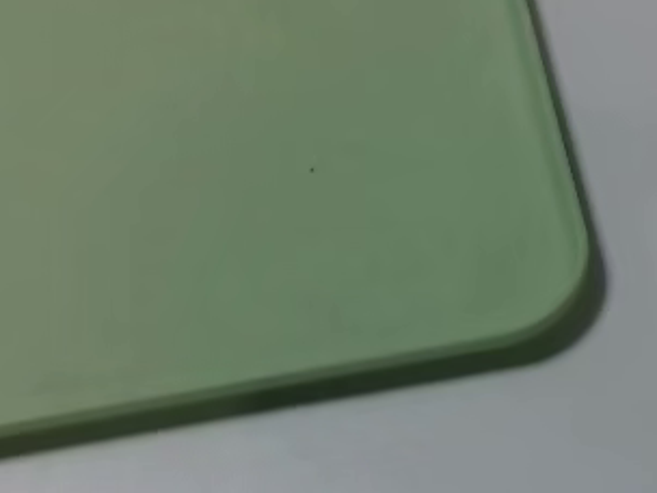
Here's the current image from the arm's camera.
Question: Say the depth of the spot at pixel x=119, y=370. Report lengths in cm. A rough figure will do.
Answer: 39 cm

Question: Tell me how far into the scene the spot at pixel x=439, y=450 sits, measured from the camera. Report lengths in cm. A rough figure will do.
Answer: 37 cm

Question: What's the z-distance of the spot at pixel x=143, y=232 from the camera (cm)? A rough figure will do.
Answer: 42 cm

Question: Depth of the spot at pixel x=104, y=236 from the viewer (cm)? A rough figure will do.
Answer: 42 cm

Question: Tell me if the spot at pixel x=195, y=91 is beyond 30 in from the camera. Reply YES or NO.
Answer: NO

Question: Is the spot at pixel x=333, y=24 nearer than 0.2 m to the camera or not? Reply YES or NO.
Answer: NO

